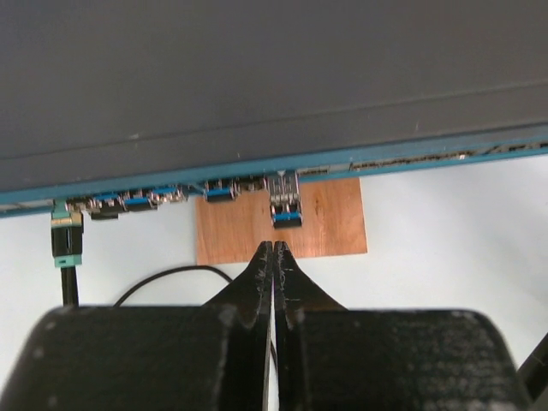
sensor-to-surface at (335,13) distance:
148 mm.
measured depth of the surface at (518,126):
132 mm.
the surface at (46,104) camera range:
156 mm.
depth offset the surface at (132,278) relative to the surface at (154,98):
299 mm.
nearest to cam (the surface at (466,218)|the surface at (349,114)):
The surface at (349,114).
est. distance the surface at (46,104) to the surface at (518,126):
206 mm.
